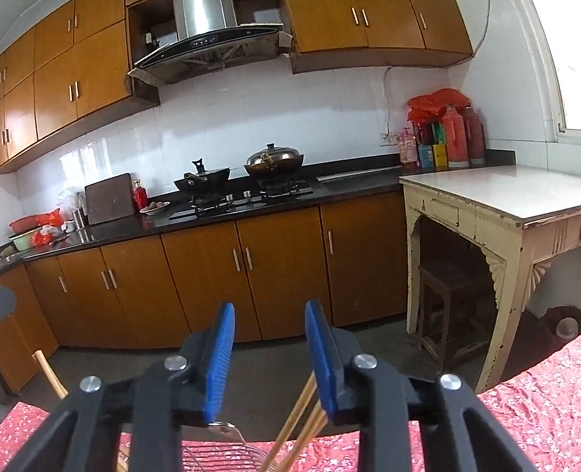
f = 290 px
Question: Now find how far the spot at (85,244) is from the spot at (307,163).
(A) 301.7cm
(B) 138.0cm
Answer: (B) 138.0cm

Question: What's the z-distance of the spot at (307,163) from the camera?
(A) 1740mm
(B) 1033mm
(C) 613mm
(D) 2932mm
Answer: (A) 1740mm

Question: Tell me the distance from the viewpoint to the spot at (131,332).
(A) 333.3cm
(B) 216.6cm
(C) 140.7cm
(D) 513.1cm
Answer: (C) 140.7cm

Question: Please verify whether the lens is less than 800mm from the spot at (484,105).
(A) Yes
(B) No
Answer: (B) No

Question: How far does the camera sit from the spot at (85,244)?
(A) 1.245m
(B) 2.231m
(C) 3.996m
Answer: (A) 1.245m

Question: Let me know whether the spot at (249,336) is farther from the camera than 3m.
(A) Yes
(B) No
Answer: (B) No

